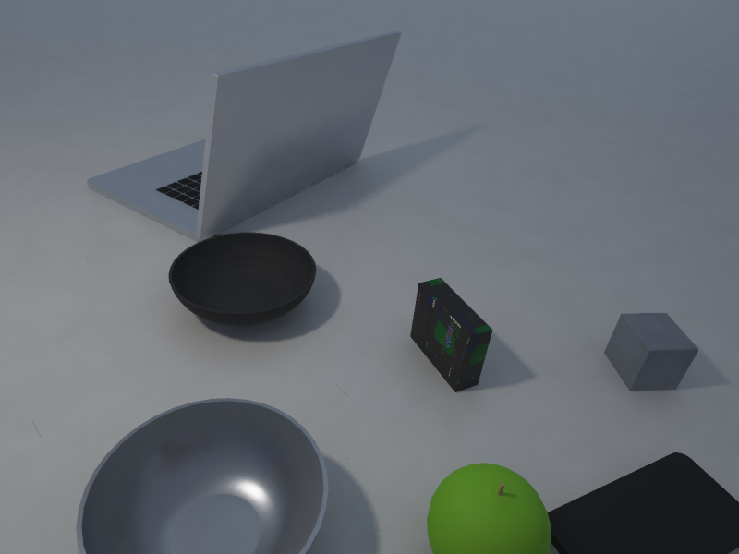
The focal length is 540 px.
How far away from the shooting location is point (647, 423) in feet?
1.62

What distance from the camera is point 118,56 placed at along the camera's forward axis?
4.493 feet

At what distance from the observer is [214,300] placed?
58.5cm

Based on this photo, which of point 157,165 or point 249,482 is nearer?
point 249,482

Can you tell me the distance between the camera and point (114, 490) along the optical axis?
360mm

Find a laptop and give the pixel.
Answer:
(261, 138)

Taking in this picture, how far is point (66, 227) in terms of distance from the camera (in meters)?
0.69

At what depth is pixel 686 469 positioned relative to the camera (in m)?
0.44

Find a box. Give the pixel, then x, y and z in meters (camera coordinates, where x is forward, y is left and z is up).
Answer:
(450, 334), at (0.492, -0.074, -0.053)

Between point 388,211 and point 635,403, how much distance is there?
0.42 metres

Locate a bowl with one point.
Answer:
(242,278)

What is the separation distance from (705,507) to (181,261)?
52.9 cm

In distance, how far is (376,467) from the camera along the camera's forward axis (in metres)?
0.43

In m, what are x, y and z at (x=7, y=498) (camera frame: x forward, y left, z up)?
(0.388, 0.262, -0.160)

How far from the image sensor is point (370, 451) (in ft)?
1.46

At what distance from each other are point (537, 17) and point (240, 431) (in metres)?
2.56

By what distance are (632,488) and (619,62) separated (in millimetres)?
1724

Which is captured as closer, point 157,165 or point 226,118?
point 226,118

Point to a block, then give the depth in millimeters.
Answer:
(649, 351), 494 millimeters

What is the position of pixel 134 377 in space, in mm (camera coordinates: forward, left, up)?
(492, 216, -92)

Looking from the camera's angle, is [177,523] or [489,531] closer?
[489,531]
